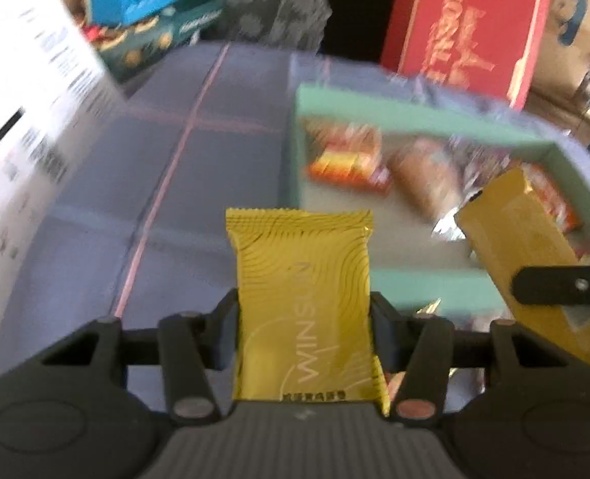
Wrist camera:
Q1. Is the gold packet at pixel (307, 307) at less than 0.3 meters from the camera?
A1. yep

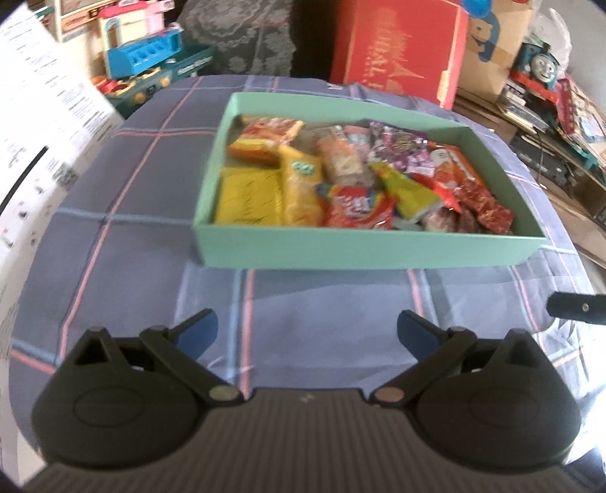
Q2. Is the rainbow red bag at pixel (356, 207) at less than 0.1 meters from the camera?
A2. nope

